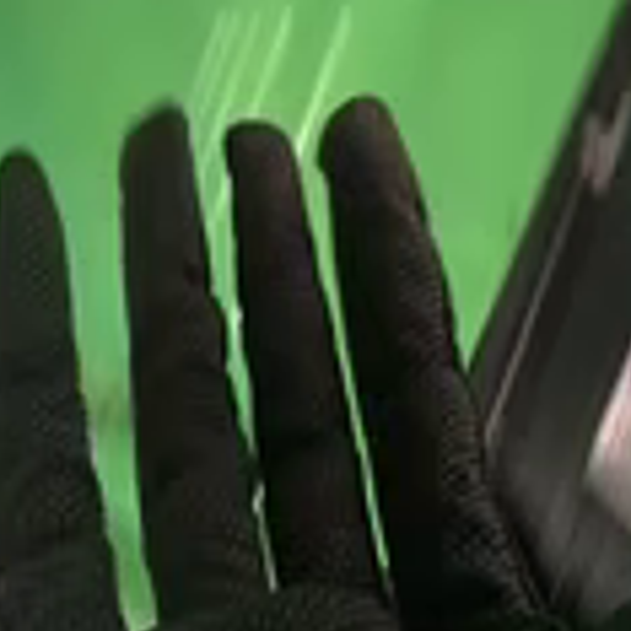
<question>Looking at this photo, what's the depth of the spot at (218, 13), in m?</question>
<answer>Roughly 1.178 metres</answer>
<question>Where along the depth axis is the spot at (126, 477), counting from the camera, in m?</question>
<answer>Roughly 1.339 metres</answer>
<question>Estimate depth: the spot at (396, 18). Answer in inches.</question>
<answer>Roughly 50.0 inches</answer>
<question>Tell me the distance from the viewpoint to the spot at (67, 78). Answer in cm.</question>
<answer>Roughly 115.2 centimetres</answer>
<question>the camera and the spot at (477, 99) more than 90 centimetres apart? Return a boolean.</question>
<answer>True</answer>
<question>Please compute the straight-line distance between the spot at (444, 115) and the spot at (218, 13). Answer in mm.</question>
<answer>Roughly 512 millimetres</answer>
